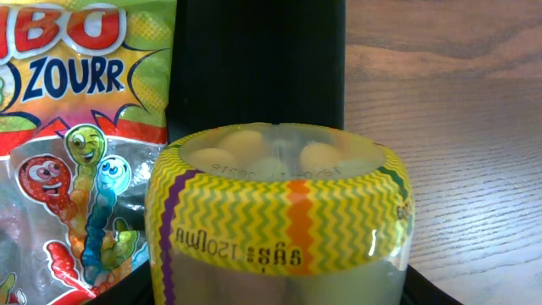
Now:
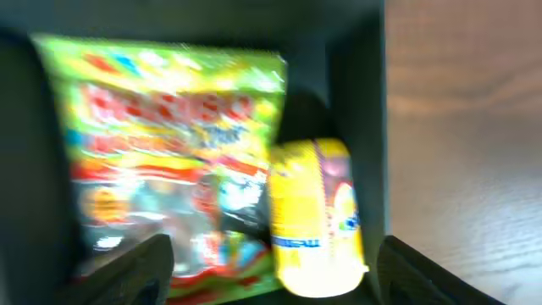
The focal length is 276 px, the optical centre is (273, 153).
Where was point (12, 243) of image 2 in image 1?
out of view
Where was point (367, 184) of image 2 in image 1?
hidden
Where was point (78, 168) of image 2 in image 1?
out of view
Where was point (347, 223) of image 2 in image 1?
hidden
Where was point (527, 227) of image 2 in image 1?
[512, 221]
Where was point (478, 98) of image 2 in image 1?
[473, 57]
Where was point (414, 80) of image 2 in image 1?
[393, 25]
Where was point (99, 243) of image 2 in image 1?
out of view
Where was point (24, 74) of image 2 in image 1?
out of view
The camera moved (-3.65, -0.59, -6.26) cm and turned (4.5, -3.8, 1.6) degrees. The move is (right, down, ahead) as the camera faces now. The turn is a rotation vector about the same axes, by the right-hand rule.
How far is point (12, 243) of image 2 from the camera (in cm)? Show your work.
In image 1: out of view, so can't triangulate
Estimated depth ≈ 13.5 cm
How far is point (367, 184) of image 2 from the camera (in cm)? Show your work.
In image 1: hidden, so can't triangulate
Estimated depth ≈ 16.4 cm
